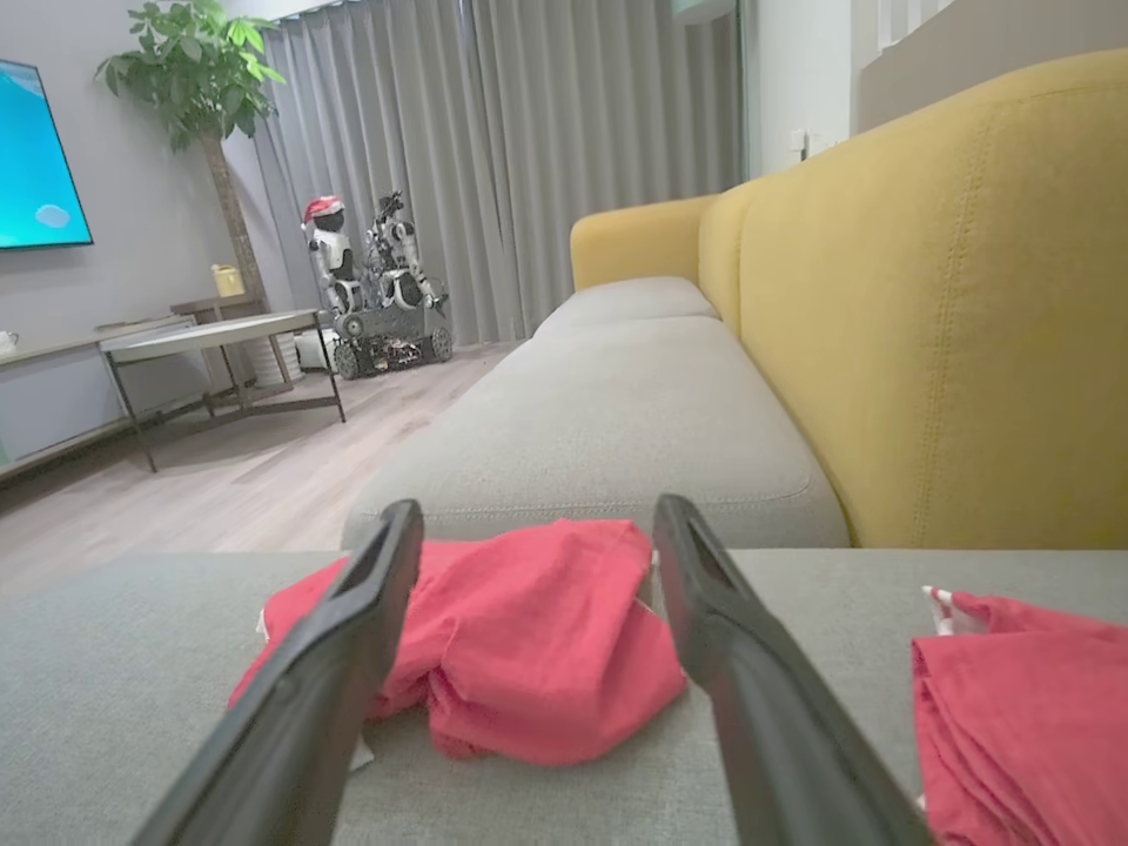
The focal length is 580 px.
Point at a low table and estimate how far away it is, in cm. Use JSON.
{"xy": [213, 342], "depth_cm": 202.6}
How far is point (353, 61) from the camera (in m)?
3.39
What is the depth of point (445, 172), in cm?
353.8
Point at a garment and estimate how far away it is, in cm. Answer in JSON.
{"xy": [530, 635], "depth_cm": 24.8}
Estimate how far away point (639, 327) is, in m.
1.41
